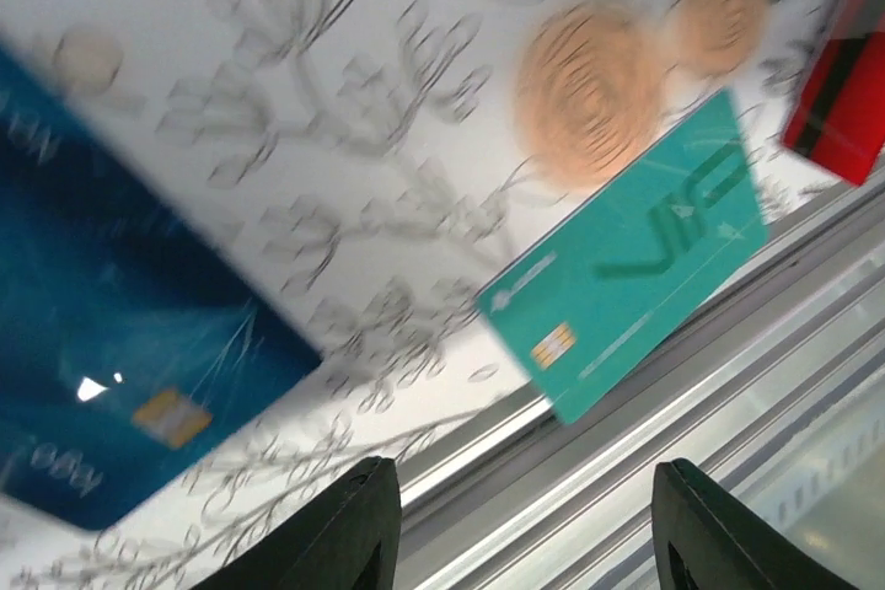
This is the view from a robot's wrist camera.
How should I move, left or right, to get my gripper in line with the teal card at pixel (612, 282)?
right
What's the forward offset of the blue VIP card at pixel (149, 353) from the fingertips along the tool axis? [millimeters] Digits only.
7
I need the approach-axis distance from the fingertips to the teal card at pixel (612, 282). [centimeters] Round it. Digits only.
6
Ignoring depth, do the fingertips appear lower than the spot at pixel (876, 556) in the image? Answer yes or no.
no
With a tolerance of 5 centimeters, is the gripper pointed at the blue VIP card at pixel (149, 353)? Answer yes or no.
no
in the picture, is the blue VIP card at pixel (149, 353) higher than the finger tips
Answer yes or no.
yes
